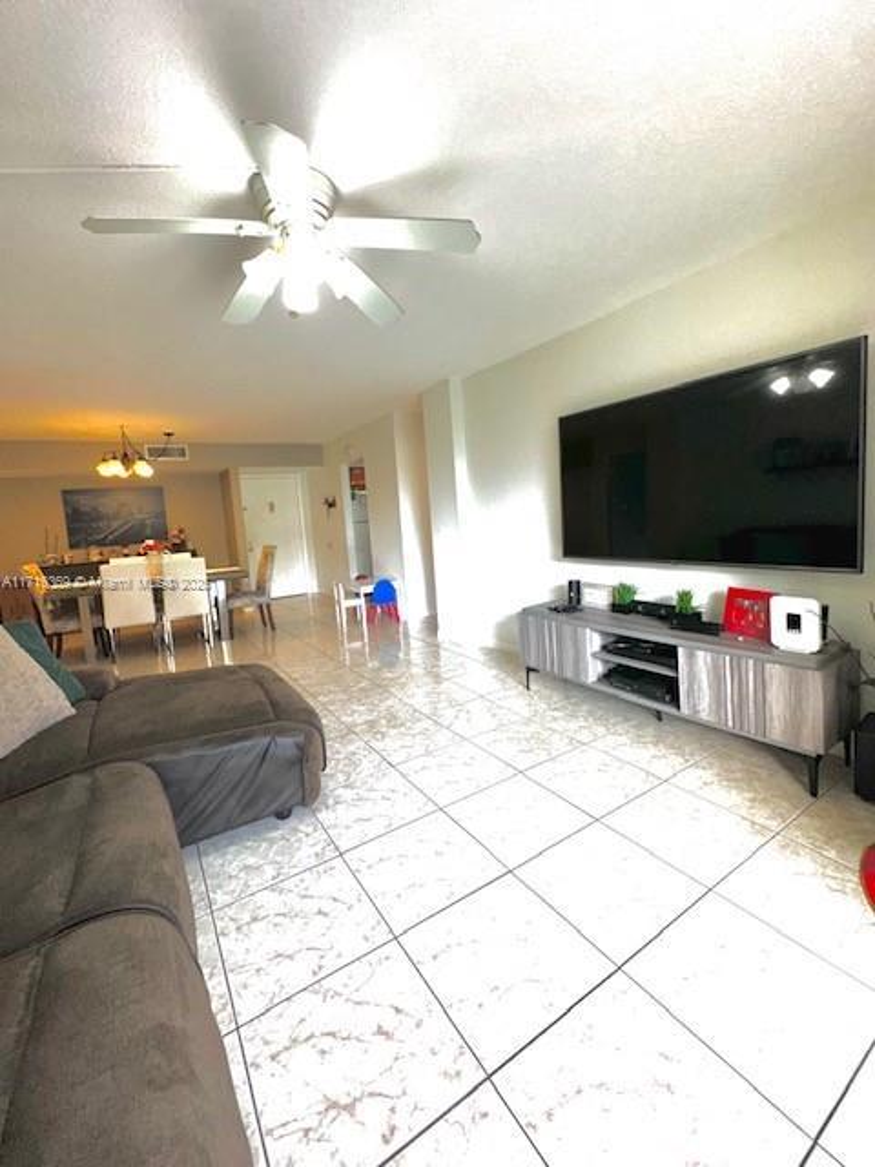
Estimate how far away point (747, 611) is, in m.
2.355
